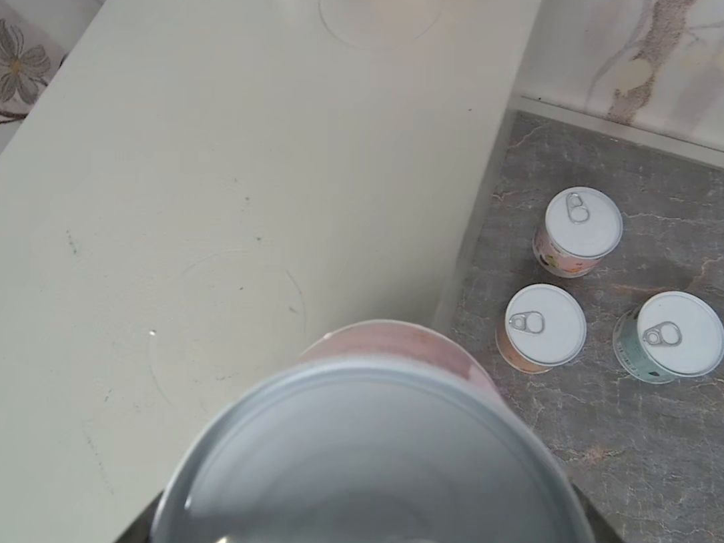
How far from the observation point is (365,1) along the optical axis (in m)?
0.21

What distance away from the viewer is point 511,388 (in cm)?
48.1

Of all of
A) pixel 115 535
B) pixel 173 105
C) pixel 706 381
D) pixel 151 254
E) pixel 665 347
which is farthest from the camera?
pixel 706 381

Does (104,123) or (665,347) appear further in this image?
(665,347)

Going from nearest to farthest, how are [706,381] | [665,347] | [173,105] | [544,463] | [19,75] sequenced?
[544,463]
[173,105]
[665,347]
[706,381]
[19,75]

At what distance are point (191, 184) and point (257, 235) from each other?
0.04m

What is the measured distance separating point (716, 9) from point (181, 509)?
584 millimetres

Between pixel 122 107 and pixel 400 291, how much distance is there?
6.09 inches

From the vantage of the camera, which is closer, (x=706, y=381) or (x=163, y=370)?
(x=163, y=370)

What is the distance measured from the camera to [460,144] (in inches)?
7.17

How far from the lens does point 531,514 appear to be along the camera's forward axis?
7.0 cm

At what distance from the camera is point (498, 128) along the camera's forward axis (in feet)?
0.60

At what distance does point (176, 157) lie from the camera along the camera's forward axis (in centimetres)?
19.8

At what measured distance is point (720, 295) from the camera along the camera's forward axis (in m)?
0.48

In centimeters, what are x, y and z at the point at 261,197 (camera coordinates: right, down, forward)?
(-4.1, -2.9, 18.6)

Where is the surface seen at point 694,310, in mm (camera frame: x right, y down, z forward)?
(313, 34, 425)

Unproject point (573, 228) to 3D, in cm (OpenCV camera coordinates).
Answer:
(21.8, -4.2, 46.5)

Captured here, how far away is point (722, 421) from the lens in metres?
0.45

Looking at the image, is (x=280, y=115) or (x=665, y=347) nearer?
(x=280, y=115)

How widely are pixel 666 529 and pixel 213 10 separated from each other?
541mm

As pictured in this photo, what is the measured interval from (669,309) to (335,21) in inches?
15.78

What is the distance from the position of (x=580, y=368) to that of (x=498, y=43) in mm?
382

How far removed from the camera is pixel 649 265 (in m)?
0.50
